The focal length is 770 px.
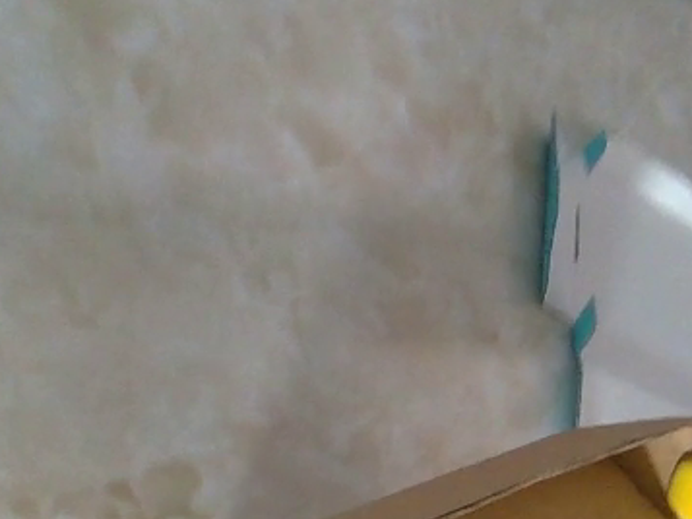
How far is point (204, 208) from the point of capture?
1.161 feet

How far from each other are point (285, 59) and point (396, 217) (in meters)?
0.101

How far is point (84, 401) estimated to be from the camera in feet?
0.967

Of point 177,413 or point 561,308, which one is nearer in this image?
point 177,413

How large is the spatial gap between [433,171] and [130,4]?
0.186 metres

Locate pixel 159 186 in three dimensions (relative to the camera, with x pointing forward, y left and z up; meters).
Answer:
(0.343, 0.082, 0.032)

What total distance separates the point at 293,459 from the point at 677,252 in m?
0.387

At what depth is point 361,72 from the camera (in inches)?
17.31

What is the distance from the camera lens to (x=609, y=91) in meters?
0.596

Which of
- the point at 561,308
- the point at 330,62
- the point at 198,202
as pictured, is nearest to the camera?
the point at 198,202

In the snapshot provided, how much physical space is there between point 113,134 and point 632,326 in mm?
370

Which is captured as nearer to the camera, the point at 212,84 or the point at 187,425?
the point at 187,425

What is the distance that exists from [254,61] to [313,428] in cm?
18.7

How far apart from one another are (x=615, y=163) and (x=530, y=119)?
85 mm

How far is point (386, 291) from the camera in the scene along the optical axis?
0.404 meters

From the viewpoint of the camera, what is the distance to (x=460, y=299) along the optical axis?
0.435 metres

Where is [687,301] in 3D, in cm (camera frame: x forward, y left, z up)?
(58.0, -26.1, -3.2)

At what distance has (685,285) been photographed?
23.09 inches

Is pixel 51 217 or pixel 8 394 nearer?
pixel 8 394

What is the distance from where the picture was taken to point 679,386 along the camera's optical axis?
54.4 centimetres

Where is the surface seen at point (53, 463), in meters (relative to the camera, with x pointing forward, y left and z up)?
(0.281, 0.111, -0.077)

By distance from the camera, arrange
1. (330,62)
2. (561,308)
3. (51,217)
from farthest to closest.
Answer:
1. (561,308)
2. (330,62)
3. (51,217)

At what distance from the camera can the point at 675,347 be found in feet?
1.817
